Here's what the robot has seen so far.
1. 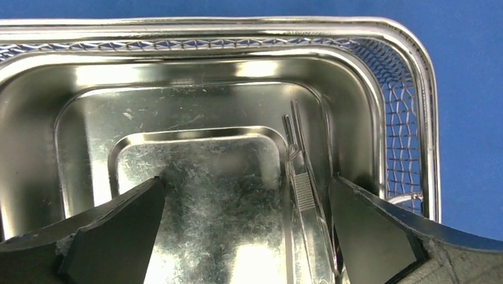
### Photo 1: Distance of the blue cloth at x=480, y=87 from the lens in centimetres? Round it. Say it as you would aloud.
Twenty centimetres

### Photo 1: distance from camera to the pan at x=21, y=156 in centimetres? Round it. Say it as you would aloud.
Thirteen centimetres

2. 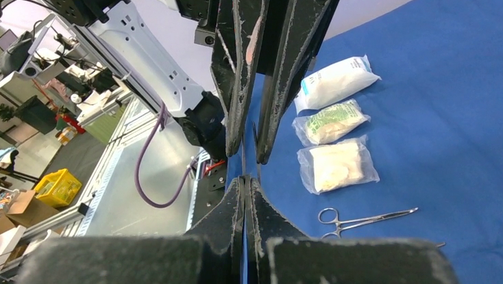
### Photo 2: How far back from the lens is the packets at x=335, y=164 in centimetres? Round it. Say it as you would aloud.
Forty-four centimetres

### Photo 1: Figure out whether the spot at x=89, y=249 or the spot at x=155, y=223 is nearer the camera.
The spot at x=89, y=249

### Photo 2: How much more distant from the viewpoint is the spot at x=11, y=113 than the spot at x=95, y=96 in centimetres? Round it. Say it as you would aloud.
Three hundred fifty centimetres

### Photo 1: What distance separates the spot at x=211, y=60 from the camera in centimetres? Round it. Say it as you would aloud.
Fourteen centimetres

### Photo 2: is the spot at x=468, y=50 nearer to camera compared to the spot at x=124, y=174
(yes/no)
Yes

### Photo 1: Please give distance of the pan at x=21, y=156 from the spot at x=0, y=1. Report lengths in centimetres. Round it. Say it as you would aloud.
Eight centimetres

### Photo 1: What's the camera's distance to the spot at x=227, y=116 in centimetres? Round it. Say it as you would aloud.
Fifteen centimetres

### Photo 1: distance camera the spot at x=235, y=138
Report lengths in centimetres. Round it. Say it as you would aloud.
Fifteen centimetres

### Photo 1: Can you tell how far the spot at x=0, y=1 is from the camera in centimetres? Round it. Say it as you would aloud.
Fifteen centimetres

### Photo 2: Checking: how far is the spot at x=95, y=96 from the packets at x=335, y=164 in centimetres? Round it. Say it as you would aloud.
One hundred thirty-two centimetres

